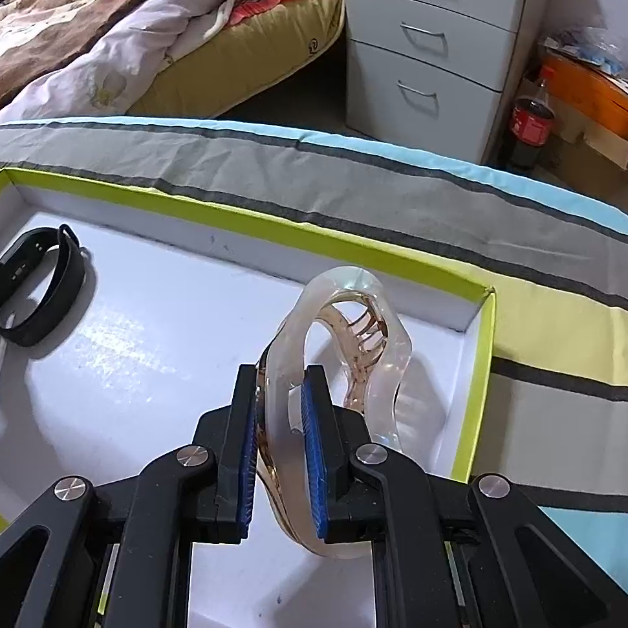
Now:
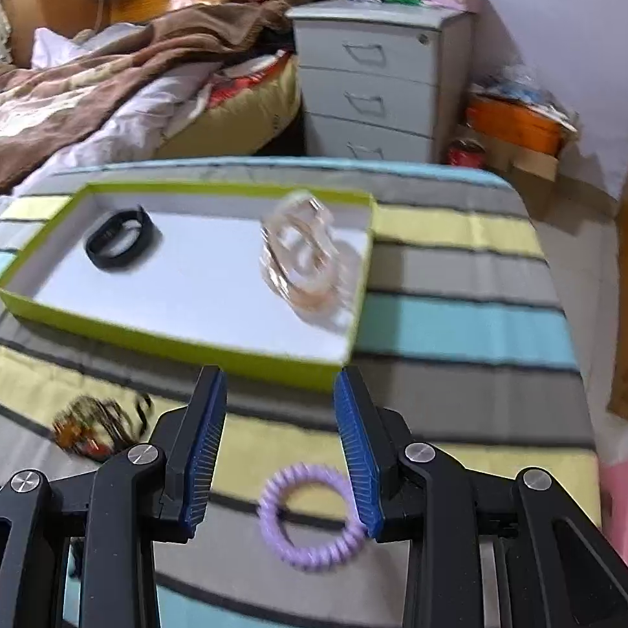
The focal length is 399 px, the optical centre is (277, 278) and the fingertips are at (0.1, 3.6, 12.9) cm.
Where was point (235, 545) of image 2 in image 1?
out of view
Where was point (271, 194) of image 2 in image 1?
[286, 233]
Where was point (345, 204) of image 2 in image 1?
[436, 288]
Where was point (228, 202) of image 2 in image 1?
[204, 233]
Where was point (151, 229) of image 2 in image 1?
[80, 263]
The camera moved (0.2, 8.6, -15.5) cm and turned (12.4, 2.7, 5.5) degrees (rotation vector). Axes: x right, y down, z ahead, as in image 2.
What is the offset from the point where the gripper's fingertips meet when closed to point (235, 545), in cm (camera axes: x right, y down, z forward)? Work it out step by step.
Match in image 1: out of view, so can't triangulate
Depth by eye ≈ 15.9 cm
Right of the camera ≈ -2.0 cm
Down from the camera ≈ 12.8 cm
From the fingertips = (right, down, depth) - fingertips = (-2.0, 12.8, 15.9) - (0.1, 3.6, 12.9) = (-2.1, 9.2, 3.0) cm
Between the fingers? no
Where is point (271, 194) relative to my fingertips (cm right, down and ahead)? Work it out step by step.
Match in image 1: (286, 233)
Lens distortion: small
Without the rotation = (286, 233) rotated by (-12.4, -2.7, -5.5) degrees = (267, 320)
Parallax in y = 320 - 194 = 126 px
Pixels from centre = 320 - 278 = 42 px
Depth = (focal length · move down - pixels from centre · move ahead) / parallax = (399 · 8.6 - 42 · (-15.5)) / 126 = (3431.4 - (-651)) / 126 = 4082.4 / 126 = 32.4 cm
Right of the camera = (x - centre x) · depth / focal length = (271 - 277) · 32.4 / 399 = -0.5 cm
Down from the camera = (y - centre y) · depth / focal length = (194 - 278) · 32.4 / 399 = -6.8 cm
From the fingertips = (right, down, depth) - fingertips = (-0.5, -6.8, 32.4) - (0.1, 3.6, 12.9) = (-0.6, -10.4, 19.5) cm
Between the fingers? no
